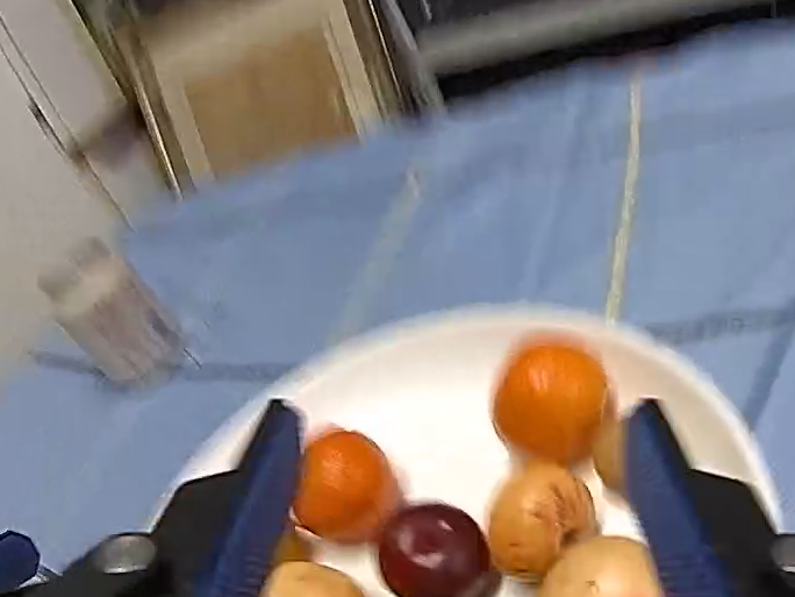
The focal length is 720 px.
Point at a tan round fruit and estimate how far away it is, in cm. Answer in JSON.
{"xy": [545, 504], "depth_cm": 22.6}
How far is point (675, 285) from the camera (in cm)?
32.7
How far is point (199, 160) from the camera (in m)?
1.503
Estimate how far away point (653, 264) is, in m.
0.344
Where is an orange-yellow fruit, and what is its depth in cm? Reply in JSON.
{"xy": [552, 389], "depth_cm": 24.8}
